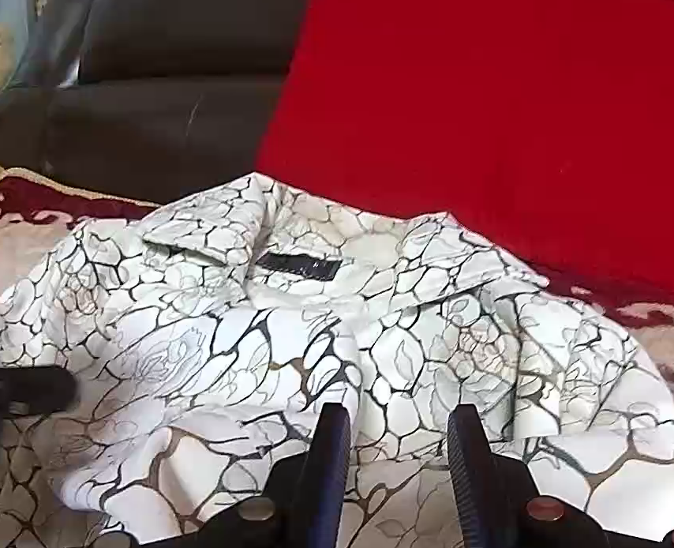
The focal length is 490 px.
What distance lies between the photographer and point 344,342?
0.728 ft

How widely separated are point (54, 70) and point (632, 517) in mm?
1056

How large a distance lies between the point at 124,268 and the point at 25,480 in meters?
0.184

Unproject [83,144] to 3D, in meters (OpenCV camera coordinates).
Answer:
(-0.380, -0.192, 0.632)

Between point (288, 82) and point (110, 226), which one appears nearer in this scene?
point (110, 226)

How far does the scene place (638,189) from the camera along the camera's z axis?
1.266ft

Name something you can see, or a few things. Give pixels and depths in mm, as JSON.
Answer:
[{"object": "dark leather backrest", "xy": [192, 9], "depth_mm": 592}, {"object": "big red cushion", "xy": [619, 88], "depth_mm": 394}, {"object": "garment", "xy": [239, 348], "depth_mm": 244}]

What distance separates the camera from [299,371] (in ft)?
0.705

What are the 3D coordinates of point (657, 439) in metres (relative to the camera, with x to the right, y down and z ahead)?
(0.138, 0.072, 0.169)

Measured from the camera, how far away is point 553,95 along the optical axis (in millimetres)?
418

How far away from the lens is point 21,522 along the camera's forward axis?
18.2 cm

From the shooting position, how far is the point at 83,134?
63.4cm

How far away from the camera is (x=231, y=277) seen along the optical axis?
0.331 meters

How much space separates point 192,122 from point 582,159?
0.432m

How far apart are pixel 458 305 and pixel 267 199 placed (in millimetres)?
211

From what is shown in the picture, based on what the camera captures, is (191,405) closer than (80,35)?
Yes

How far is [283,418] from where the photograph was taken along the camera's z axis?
17.8 cm

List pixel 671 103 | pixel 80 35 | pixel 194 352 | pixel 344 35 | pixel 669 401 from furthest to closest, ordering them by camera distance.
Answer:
pixel 80 35
pixel 344 35
pixel 671 103
pixel 194 352
pixel 669 401
